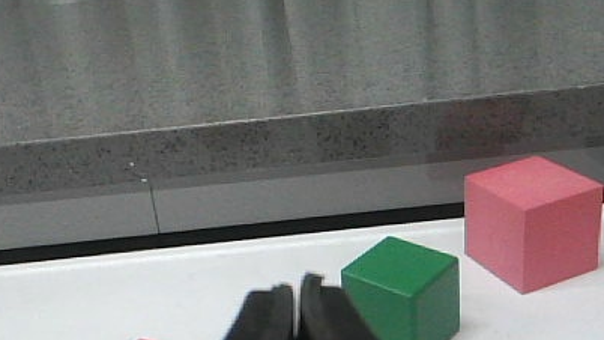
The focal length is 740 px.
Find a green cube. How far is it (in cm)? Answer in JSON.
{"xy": [401, 285], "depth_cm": 39.4}
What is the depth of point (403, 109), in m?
0.52
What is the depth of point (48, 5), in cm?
116.4
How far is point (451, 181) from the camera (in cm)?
54.2
